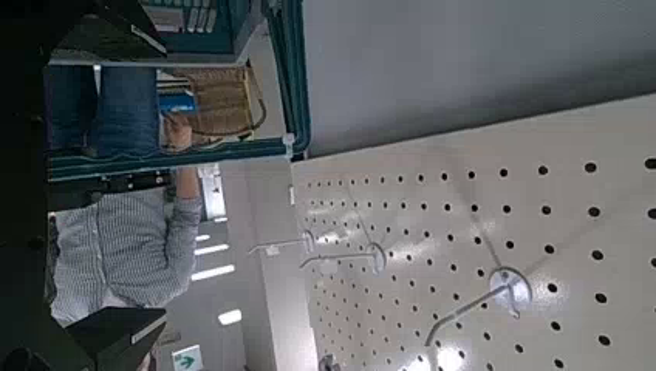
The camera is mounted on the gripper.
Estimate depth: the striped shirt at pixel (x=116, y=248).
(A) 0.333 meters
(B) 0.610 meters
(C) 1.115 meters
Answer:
C
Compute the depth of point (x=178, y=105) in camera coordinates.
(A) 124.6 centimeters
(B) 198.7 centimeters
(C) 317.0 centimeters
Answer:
B
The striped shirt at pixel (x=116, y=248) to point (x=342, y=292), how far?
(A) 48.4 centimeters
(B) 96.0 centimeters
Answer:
B
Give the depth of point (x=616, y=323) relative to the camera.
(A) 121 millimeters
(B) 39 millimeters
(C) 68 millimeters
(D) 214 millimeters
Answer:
D
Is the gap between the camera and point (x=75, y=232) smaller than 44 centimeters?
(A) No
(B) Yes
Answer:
A
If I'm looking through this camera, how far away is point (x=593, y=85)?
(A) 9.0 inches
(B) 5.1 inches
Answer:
A
